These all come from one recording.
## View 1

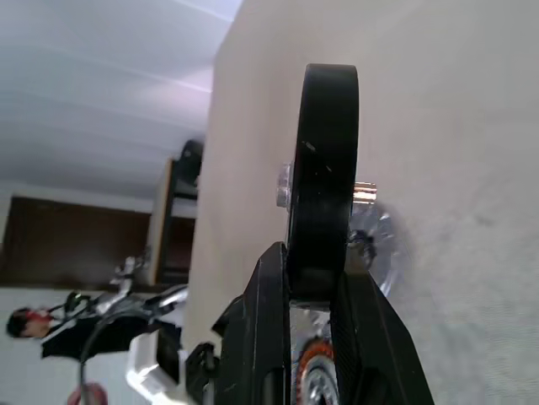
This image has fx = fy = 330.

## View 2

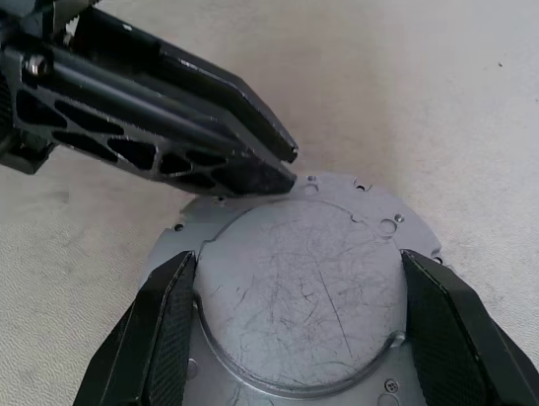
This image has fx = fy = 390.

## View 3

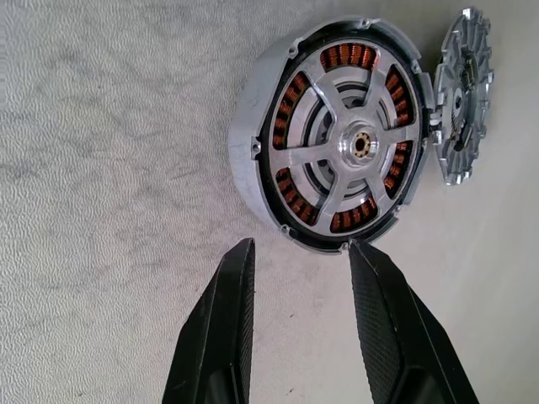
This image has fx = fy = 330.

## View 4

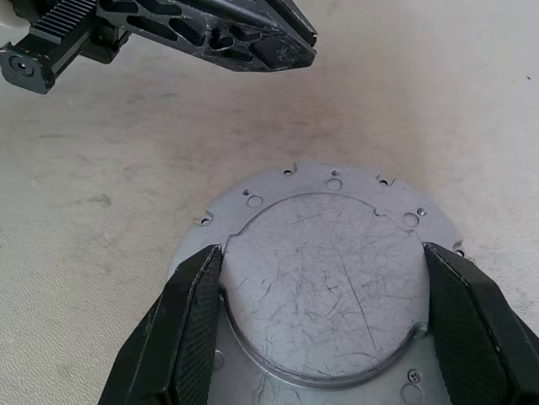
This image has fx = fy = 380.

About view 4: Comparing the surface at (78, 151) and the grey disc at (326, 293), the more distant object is the surface at (78, 151).
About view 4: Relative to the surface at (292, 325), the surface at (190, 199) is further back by three inches.
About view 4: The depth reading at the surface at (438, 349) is three inches.
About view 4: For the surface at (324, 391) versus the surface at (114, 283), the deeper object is the surface at (114, 283).
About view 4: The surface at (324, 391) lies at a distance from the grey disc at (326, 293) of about one inch.
